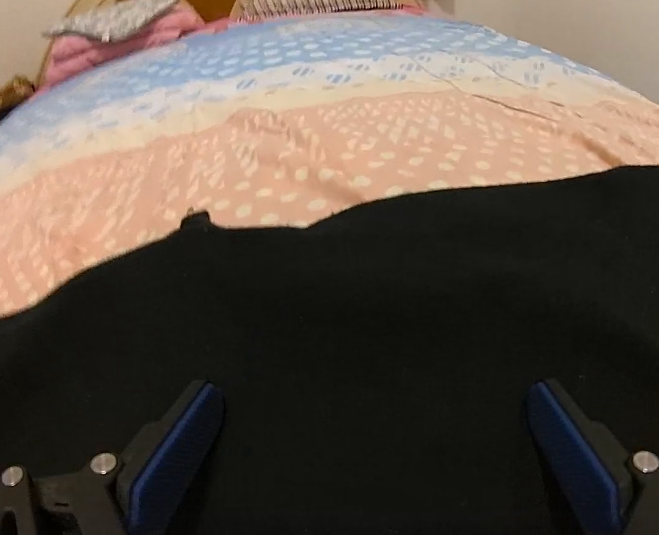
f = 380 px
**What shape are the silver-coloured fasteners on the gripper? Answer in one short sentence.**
The silver-coloured fasteners are round.

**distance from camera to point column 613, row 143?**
That's 9.2 in.

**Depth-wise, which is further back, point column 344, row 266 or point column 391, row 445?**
Point column 344, row 266 is deeper.

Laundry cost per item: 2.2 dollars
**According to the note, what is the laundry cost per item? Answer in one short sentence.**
The laundry cost is 2.2 dollars per item.

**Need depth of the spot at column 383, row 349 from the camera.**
Roughly 4.5 in from the viewpoint.

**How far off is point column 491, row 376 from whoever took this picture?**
Somewhere near 4.1 in.

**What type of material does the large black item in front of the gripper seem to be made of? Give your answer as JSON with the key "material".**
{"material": "fabric"}

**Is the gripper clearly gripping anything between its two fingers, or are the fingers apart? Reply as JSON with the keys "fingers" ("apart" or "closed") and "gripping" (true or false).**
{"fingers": "apart", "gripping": false}

